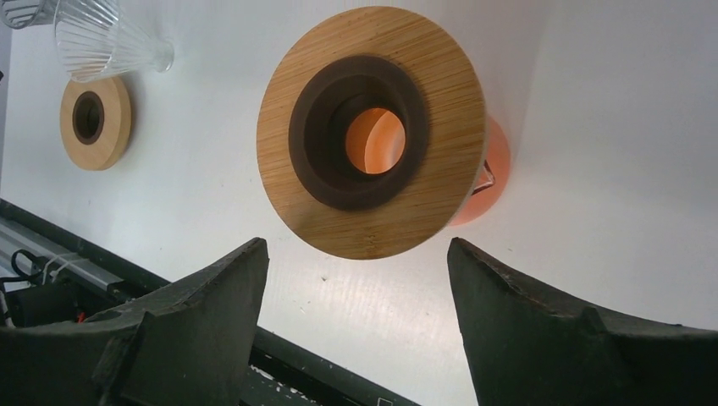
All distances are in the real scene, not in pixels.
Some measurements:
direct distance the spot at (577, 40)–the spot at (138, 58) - 37.8 cm
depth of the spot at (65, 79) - 47.6 cm
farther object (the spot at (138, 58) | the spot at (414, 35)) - The spot at (138, 58)
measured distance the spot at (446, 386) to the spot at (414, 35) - 25.0 cm
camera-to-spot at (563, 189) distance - 23.7 cm
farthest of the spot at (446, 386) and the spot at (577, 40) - The spot at (446, 386)
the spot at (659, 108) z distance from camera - 21.4 cm
